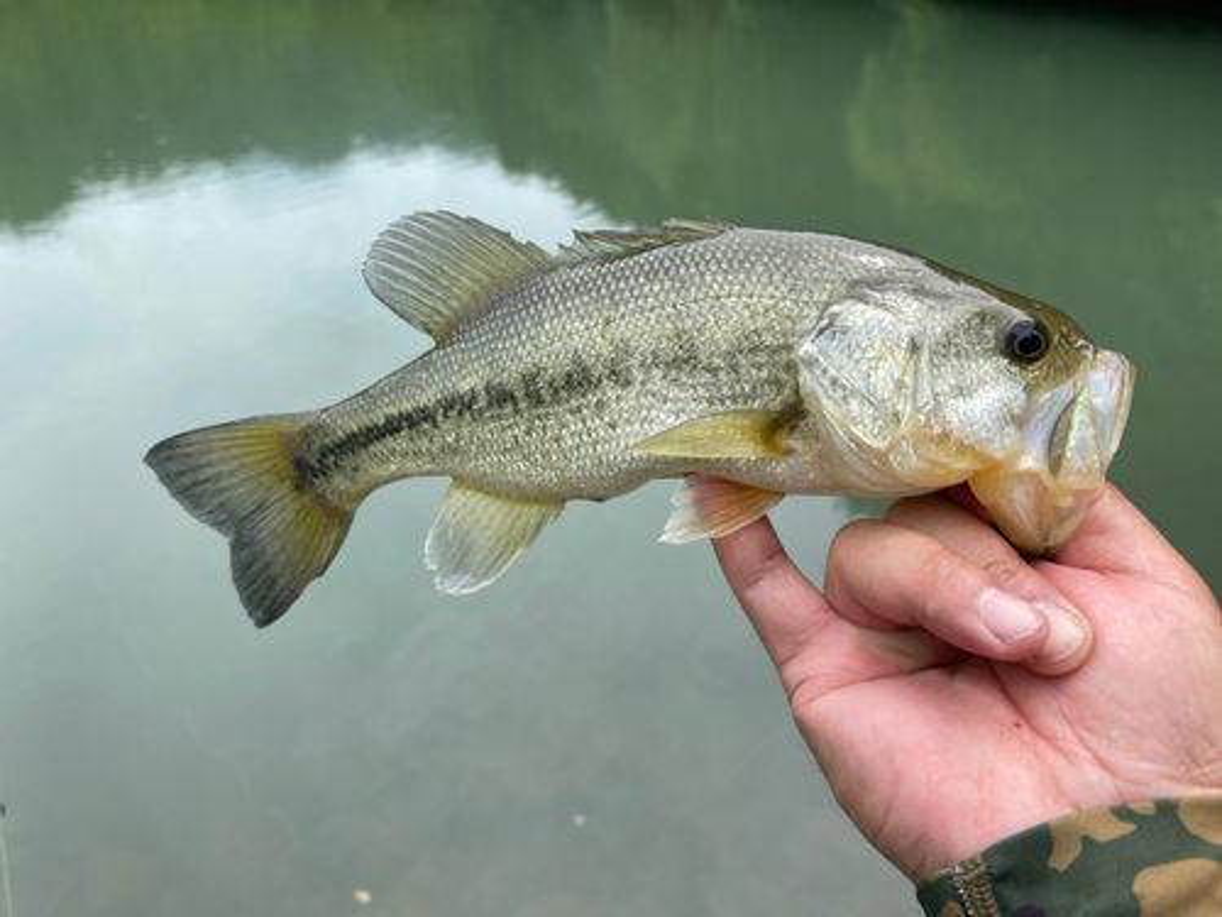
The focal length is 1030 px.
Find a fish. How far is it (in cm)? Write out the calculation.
Position in the image: (661, 397)
Endpoints: (147, 456), (1123, 360)
Size in pixels = sqrt((1123 - 147)^2 + (456 - 360)^2) = 981 px
Real size: about 21.0 cm
Distance from the camera = focal length * real size / size in pixels = 1030 * 21.0 / 981 = 22.0 cm
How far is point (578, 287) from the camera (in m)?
0.23
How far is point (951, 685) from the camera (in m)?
0.21
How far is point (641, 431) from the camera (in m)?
0.22
